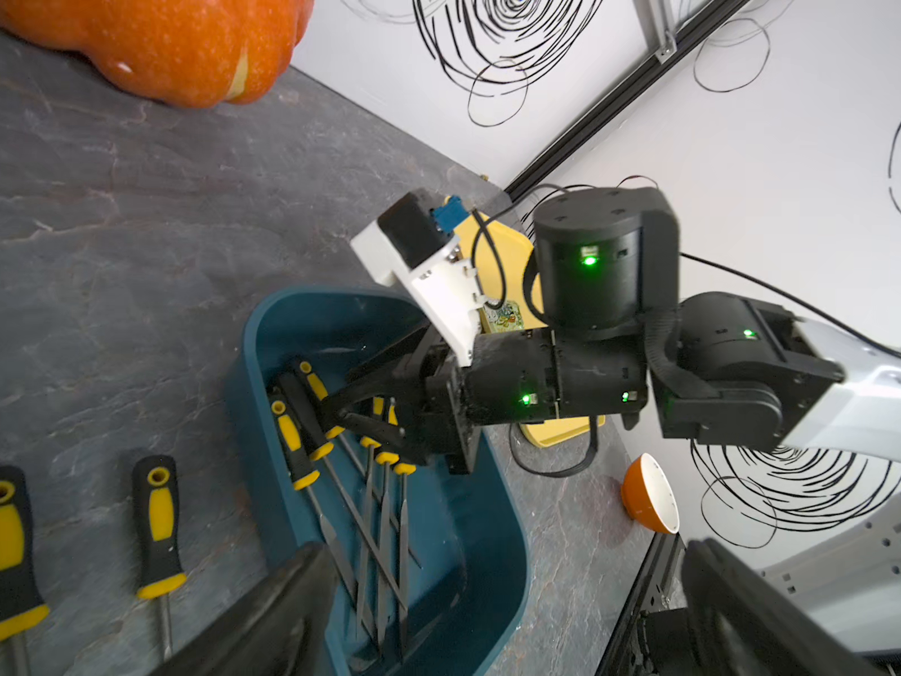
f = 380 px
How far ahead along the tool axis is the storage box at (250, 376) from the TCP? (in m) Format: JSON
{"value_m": 0.10}

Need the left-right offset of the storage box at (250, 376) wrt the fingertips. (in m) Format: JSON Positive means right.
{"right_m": -0.13}

